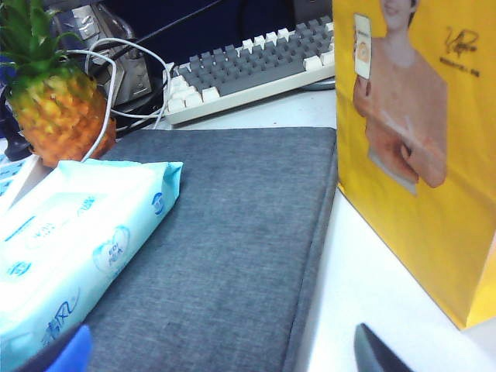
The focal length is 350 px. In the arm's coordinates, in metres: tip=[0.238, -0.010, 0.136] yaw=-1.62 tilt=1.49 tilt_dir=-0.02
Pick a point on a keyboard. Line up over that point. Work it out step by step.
Keyboard: pixel (281, 61)
Where the gripper would land: below the picture
Error right in the picture ≈ 0.027 m
Error up in the picture ≈ 0.443 m
Picture right, in the arm's axes = (cos(yaw), sin(yaw)) = (cos(-1.62), sin(-1.62)) = (-0.049, -0.999)
Picture up, in the arm's axes = (-sin(yaw), cos(yaw)) = (0.999, -0.049)
Move = error right × picture right + error up × picture up = 0.027 × (-0.049, -0.999) + 0.443 × (0.999, -0.049) = (0.441, -0.049) m
Target = tip + move = (0.238, -0.010) + (0.441, -0.049) = (0.679, -0.059) m
Distance to move = √(0.441² + (-0.049)²) = 0.444 m
Lined up before moving (within 0.02 m)? 0.444 ≥ 0.02, so no
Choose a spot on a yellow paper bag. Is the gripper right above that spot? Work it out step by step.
Yellow paper bag: pixel (417, 125)
Where the gripper would land: below the picture
Error right in the picture ≈ 0.091 m
Error up in the picture ≈ 0.111 m
Picture right, in the arm's axes = (cos(yaw), sin(yaw)) = (cos(-1.62), sin(-1.62)) = (-0.049, -0.999)
Picture up, in the arm's axes = (-sin(yaw), cos(yaw)) = (0.999, -0.049)
Move = error right × picture right + error up × picture up = 0.091 × (-0.049, -0.999) + 0.111 × (0.999, -0.049) = (0.106, -0.096) m
Target = tip + move = (0.238, -0.010) + (0.106, -0.096) = (0.344, -0.106) m
Distance to move = √(0.106² + (-0.096)²) = 0.143 m
Lined up (within 0.02 m)? 0.143 ≥ 0.02, so no
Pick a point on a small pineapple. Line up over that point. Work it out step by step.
Small pineapple: pixel (57, 102)
Where the gripper would land: below the picture
Error right in the picture ≈ -0.215 m
Error up in the picture ≈ 0.309 m
Picture right, in the arm's axes = (cos(yaw), sin(yaw)) = (cos(-1.62), sin(-1.62)) = (-0.049, -0.999)
Picture up, in the arm's axes = (-sin(yaw), cos(yaw)) = (0.999, -0.049)
Move = error right × picture right + error up × picture up = -0.215 × (-0.049, -0.999) + 0.309 × (0.999, -0.049) = (0.319, 0.200) m
Target = tip + move = (0.238, -0.010) + (0.319, 0.200) = (0.557, 0.190) m
Distance to move = √(0.319² + 0.200²) = 0.377 m
Lined up before moving (within 0.02 m)? 0.377 ≥ 0.02, so no
